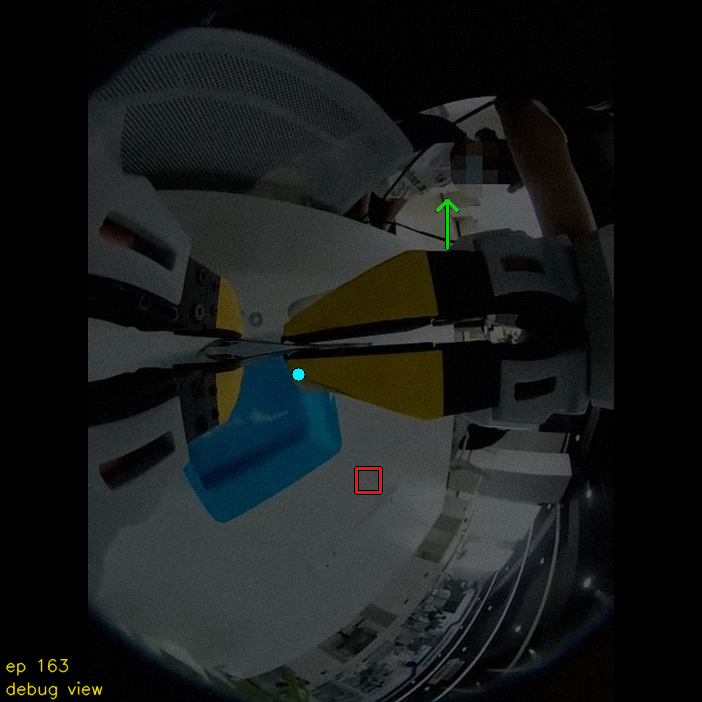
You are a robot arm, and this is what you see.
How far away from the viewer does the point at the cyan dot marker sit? Around 6.8 centimetres.
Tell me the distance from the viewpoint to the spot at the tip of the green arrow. Around 316.9 centimetres.
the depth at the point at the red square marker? Around 39.9 centimetres.
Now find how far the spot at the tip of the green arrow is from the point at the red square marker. Around 441.6 centimetres.
